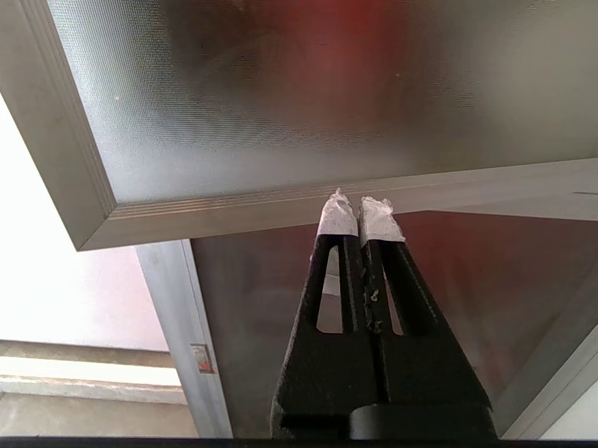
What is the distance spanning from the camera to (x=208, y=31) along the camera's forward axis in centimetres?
20.2

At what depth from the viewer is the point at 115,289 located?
0.893m

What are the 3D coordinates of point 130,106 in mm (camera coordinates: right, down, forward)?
(-89, -63, 219)

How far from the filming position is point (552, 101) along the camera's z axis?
0.264 m

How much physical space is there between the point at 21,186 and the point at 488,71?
2.545ft

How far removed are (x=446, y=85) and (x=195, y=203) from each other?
0.175 m

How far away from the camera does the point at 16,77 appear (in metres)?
0.197

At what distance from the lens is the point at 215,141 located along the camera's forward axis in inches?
9.52

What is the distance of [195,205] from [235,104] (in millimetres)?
73

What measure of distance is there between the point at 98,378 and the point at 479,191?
3.732 feet

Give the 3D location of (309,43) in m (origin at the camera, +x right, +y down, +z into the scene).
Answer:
(0.006, -0.096, 0.214)

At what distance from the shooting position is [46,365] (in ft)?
3.546

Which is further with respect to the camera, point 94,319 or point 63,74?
point 94,319

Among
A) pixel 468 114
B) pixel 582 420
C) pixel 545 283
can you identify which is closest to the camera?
pixel 468 114

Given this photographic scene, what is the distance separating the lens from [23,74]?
0.198 meters

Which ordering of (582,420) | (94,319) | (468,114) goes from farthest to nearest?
(94,319), (582,420), (468,114)

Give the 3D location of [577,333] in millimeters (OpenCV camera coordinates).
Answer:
(398, 157, 547)

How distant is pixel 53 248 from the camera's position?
2.717 ft

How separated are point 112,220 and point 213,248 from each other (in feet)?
0.762

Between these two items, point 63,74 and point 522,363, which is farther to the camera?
point 522,363

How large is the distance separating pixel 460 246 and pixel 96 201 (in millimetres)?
374

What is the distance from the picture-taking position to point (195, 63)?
0.692ft

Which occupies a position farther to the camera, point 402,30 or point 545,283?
point 545,283
